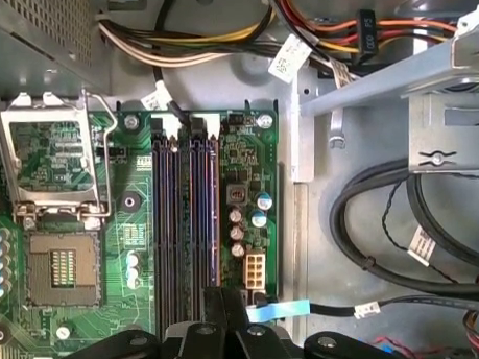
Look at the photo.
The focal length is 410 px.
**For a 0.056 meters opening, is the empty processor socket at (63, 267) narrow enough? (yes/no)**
Yes.

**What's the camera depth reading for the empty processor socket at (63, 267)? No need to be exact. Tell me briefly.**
Close to 0.23 meters.

